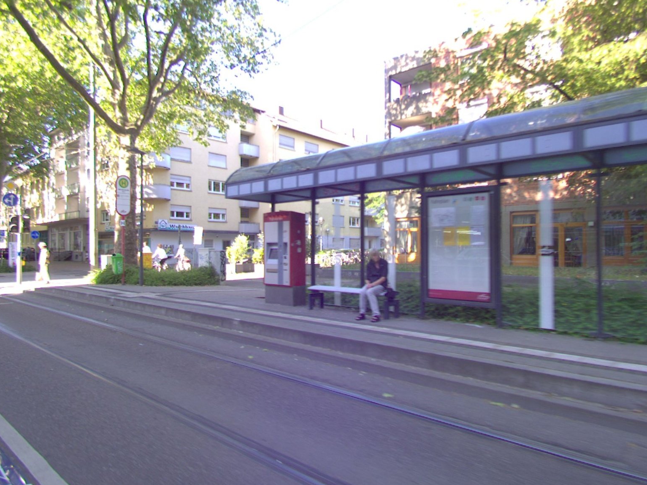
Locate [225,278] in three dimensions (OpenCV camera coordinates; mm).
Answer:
(-3857, 1381, 16566)

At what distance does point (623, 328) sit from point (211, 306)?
7458 millimetres

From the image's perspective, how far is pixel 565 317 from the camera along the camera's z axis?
631cm

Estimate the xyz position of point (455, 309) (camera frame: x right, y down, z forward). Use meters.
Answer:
(2.35, 1.16, 7.52)

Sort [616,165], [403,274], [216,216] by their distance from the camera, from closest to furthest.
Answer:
[616,165] < [403,274] < [216,216]

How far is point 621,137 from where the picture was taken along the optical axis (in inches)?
171

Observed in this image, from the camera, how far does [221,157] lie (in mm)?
43259

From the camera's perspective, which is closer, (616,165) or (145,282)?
(616,165)

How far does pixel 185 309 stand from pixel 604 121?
7.58m

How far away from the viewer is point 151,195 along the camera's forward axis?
36.5m

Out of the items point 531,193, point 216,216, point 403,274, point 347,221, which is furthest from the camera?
point 347,221

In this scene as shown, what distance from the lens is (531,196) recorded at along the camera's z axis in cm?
2220

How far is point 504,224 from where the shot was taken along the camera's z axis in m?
6.39

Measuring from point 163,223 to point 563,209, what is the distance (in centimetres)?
3620

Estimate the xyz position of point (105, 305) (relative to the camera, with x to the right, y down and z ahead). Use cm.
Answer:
(-550, 155, 1062)

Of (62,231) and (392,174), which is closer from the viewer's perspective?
(392,174)

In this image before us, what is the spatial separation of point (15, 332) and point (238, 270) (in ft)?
54.3

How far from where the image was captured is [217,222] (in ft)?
154

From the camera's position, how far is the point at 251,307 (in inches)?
353

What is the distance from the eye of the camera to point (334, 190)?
7.49m

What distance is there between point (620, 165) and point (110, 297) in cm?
1148

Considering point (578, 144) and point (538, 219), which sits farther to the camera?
point (538, 219)

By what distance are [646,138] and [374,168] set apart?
10.7 feet
